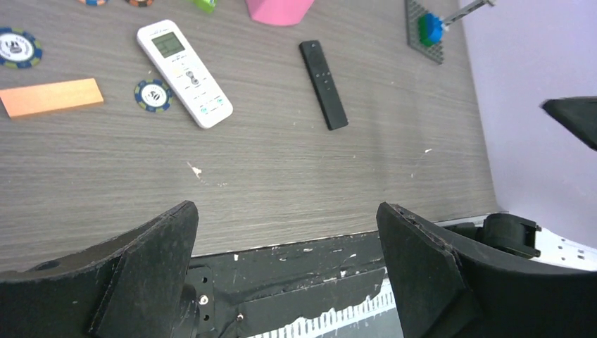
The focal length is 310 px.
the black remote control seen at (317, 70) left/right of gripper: Right
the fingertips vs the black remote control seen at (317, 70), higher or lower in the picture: Lower
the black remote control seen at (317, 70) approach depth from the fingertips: 36.4 cm
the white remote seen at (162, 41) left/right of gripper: Left
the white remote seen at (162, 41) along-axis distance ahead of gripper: 25.5 cm
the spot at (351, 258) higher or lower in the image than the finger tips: Lower
